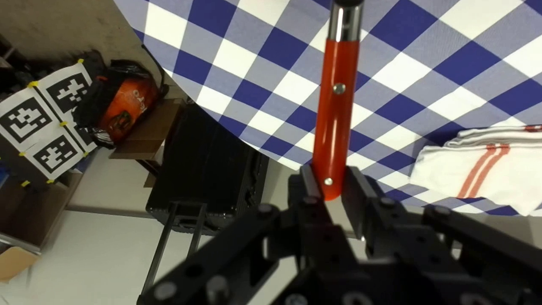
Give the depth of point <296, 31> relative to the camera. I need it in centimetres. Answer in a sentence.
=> Point <296, 31> sits about 31.1 centimeters away.
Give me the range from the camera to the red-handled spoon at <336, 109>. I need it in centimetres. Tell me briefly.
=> About 14.8 centimeters.
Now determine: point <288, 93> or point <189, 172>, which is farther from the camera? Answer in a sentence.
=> Point <189, 172> sits farther back.
